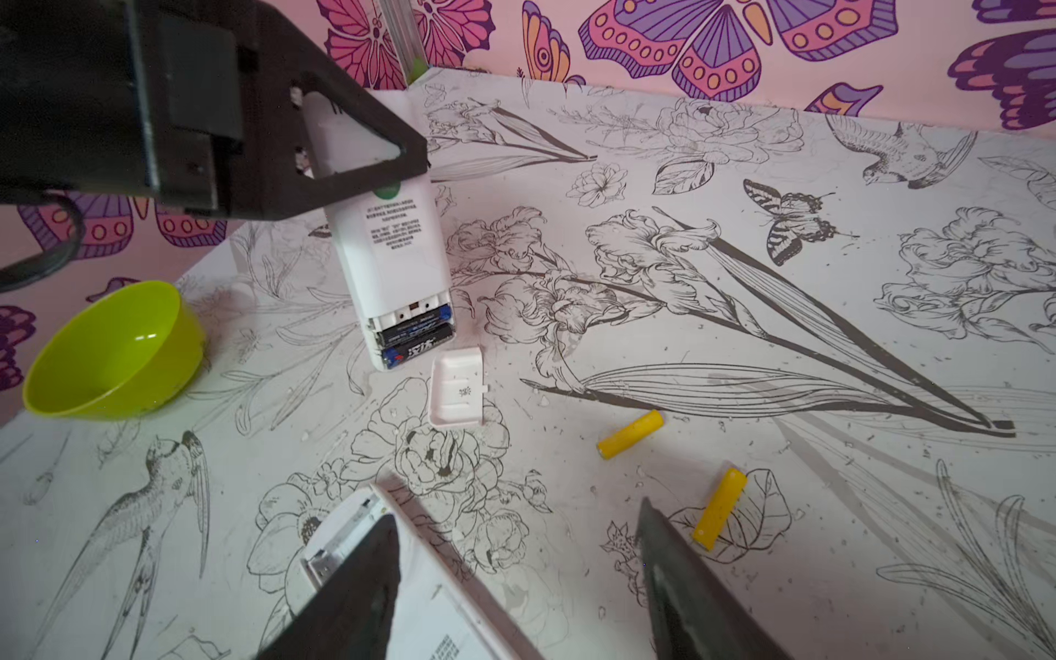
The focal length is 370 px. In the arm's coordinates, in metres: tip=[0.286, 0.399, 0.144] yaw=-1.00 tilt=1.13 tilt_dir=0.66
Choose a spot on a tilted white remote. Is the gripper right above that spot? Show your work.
Tilted white remote: at (394, 257)
Going straight down, the gripper lands at: (563, 581)
Gap right in the picture ≈ -0.064 m
Gap up in the picture ≈ 0.121 m
Picture right, in the arm's axes = (cos(yaw), sin(yaw)) = (cos(-1.00), sin(-1.00)) = (0.540, -0.841)
Picture up, in the arm's axes = (-sin(yaw), cos(yaw)) = (0.841, 0.540)
Move = gap right × picture right + gap up × picture up = -0.064 × (0.540, -0.841) + 0.121 × (0.841, 0.540) = (0.067, 0.119) m
New position = tip + move = (0.286, 0.399) + (0.067, 0.119) = (0.353, 0.518) m
Distance to move = √(0.067² + 0.119²) = 0.137 m
Lined up (within 0.02 m)? 0.137 ≥ 0.02, so no
